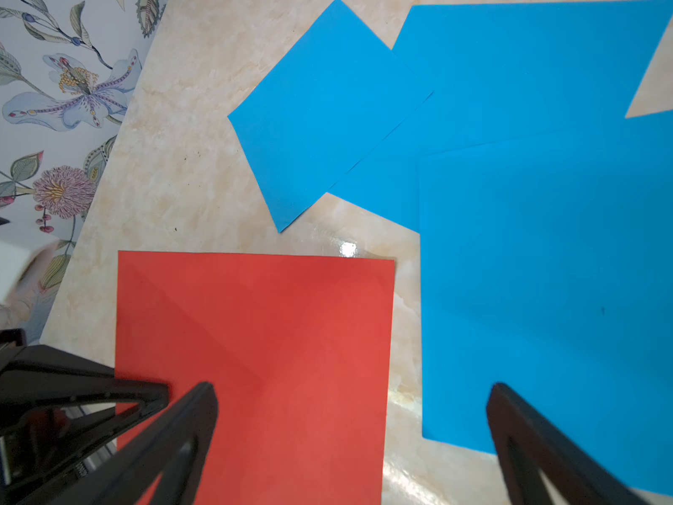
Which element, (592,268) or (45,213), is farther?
(45,213)

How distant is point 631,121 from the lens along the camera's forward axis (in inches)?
6.41

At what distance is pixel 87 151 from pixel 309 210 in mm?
545

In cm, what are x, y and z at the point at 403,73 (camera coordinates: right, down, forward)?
(6.4, -15.7, 25.8)

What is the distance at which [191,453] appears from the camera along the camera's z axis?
88mm

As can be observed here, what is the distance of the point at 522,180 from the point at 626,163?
5.5 cm

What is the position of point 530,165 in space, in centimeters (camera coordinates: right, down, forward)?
(13.5, -5.7, 18.7)

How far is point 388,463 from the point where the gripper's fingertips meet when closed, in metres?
0.136

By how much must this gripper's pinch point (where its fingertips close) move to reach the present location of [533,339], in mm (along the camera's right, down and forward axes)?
(115, 2, 71)

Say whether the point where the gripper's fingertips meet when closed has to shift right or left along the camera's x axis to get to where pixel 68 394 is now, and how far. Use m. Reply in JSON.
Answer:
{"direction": "left", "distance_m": 0.145}

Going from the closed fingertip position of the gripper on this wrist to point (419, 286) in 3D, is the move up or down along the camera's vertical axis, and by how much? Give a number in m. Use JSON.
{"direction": "up", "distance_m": 0.024}

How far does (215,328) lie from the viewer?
0.186 meters

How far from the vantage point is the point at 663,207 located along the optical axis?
0.486 feet

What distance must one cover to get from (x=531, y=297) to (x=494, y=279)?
23mm

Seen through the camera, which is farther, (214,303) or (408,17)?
(408,17)

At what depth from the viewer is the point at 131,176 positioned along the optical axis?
0.496m

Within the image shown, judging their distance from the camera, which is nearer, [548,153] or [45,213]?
[548,153]

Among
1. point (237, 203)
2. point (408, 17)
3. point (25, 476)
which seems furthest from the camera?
point (237, 203)

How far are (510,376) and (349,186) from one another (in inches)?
7.30

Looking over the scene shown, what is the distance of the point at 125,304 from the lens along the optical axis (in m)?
0.179

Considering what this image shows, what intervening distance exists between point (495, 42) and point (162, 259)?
11.36 inches

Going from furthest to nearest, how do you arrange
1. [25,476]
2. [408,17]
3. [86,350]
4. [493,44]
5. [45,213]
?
[45,213], [86,350], [408,17], [493,44], [25,476]

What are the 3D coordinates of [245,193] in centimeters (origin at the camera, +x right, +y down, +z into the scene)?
(-10.5, -6.5, 33.6)

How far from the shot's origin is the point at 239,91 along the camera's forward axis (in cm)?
38.9

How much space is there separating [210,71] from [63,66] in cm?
28.4

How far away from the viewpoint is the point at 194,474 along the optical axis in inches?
3.48

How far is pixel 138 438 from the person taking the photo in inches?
2.90
